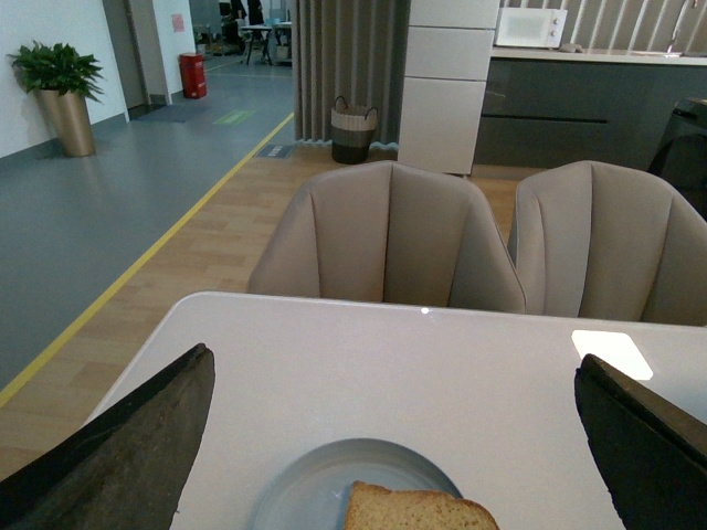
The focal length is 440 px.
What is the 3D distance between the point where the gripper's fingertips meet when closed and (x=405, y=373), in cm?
52.2

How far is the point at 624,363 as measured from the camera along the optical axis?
639 millimetres

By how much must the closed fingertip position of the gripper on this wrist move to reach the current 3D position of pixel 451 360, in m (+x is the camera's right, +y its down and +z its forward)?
(0.132, 0.107, 0.530)

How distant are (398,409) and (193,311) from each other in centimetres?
37.4

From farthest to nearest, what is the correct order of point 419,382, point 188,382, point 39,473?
point 419,382 → point 188,382 → point 39,473

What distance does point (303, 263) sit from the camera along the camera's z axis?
2.687 feet

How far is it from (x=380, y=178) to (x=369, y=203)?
0.050 meters

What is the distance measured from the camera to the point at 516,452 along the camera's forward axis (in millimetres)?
495

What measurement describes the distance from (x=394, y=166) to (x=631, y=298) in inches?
21.24

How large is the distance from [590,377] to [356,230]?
732 millimetres

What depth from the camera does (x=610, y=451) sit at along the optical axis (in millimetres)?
85

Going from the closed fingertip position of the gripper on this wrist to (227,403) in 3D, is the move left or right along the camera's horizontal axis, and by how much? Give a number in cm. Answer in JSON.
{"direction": "left", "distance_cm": 16.6}

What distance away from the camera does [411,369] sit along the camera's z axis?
61.6cm

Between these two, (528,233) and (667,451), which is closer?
(667,451)

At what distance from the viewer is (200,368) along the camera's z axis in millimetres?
90

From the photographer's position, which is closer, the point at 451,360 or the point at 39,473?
the point at 39,473

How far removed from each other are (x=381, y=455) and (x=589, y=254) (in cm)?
63.1

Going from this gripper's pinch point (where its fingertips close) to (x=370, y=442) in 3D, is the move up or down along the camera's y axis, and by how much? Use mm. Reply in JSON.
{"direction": "down", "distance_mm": 158}

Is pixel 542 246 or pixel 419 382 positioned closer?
pixel 419 382

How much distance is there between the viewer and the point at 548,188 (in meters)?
0.845

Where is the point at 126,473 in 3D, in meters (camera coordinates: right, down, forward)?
(-0.035, 0.031, 0.068)

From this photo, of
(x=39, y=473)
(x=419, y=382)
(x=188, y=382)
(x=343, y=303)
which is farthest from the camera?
(x=343, y=303)

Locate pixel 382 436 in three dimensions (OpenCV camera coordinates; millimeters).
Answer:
(35, 191, 509)

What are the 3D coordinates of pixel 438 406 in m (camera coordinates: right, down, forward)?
(0.107, 0.171, 0.554)

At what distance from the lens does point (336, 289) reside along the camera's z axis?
2.812 ft

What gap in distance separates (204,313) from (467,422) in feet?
1.442

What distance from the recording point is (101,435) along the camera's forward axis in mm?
68
